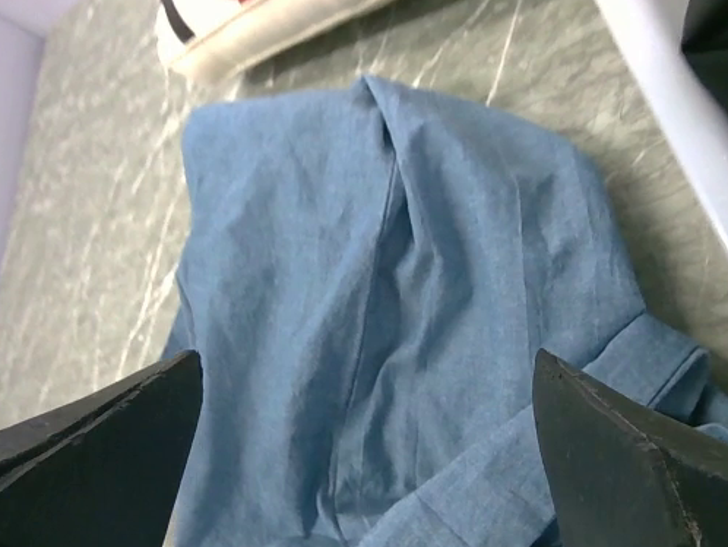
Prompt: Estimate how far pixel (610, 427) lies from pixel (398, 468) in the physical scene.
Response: My estimate is 19.5 centimeters.

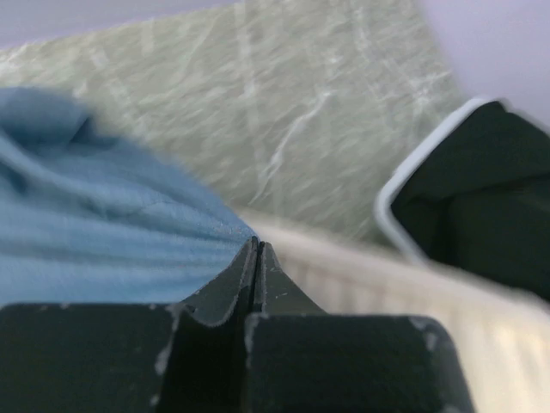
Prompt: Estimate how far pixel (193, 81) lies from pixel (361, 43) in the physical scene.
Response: My estimate is 30.1 centimeters.

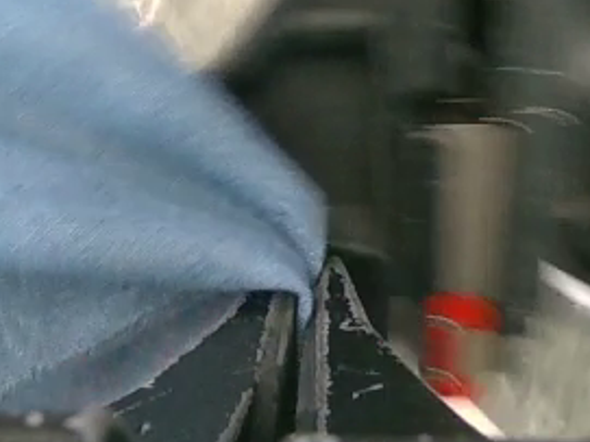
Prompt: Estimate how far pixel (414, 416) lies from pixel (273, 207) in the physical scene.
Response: My estimate is 7.2 centimeters.

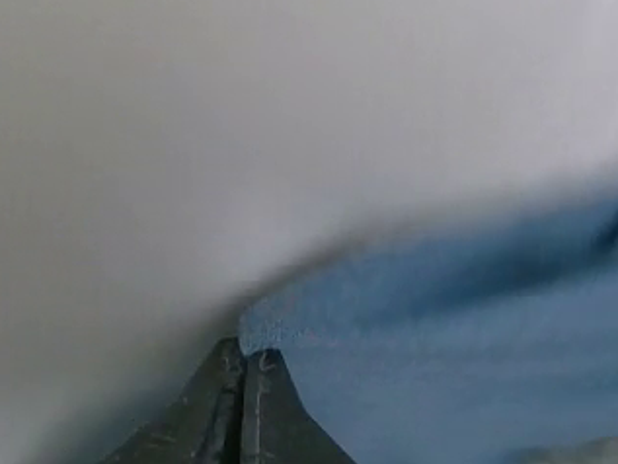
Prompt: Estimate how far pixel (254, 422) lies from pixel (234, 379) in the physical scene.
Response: My estimate is 2.0 centimeters.

